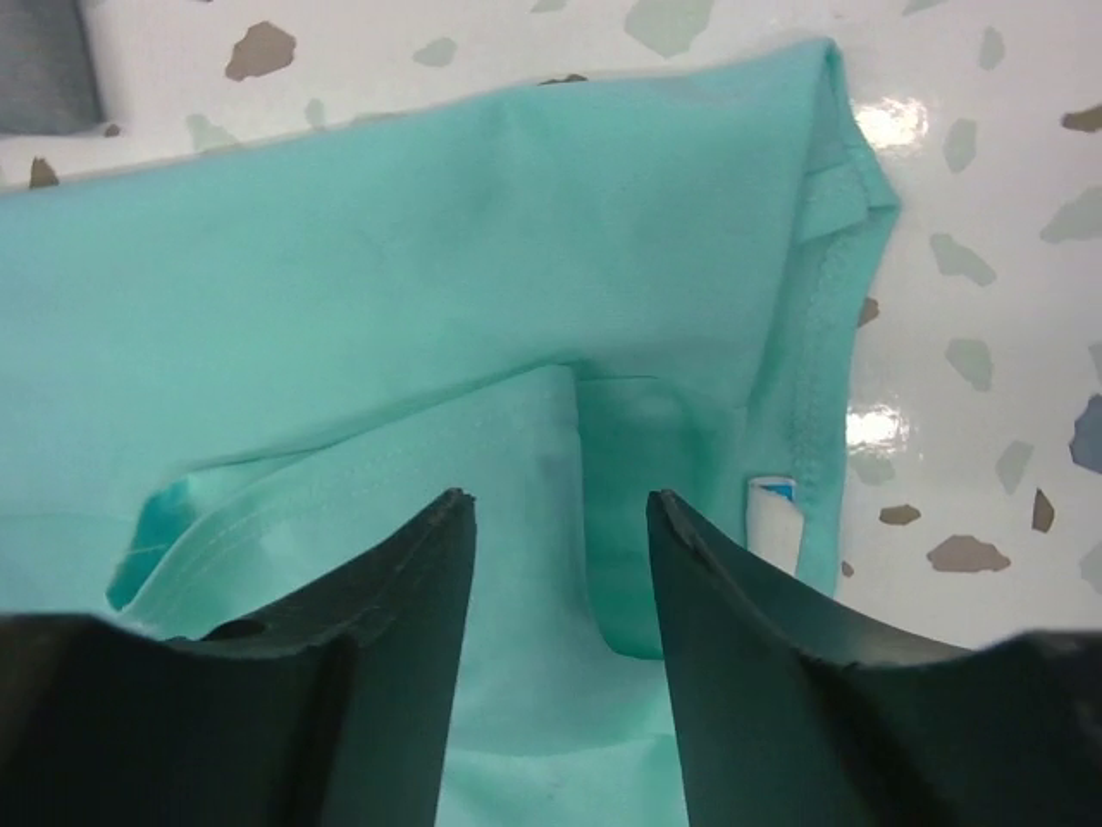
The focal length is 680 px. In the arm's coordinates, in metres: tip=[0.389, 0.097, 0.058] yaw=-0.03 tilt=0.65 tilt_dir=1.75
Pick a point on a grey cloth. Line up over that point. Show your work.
Grey cloth: at (47, 76)
Where the gripper would land: (580, 458)
Error right in the picture ≈ -0.135 m
Error up in the picture ≈ 0.097 m
Picture right, in the arm's axes = (cos(yaw), sin(yaw)) = (cos(-0.03), sin(-0.03)) = (1.000, -0.030)
Picture up, in the arm's axes = (-sin(yaw), cos(yaw)) = (0.030, 1.000)
Move = error right × picture right + error up × picture up = -0.135 × (1.000, -0.030) + 0.097 × (0.030, 1.000) = (-0.132, 0.101) m
Goal = tip + move = (0.389, 0.097) + (-0.132, 0.101) = (0.257, 0.198) m
Distance to move = √((-0.132)² + 0.101²) = 0.166 m
Already lined up (within 0.02 m)? 0.166 ≥ 0.02, so no
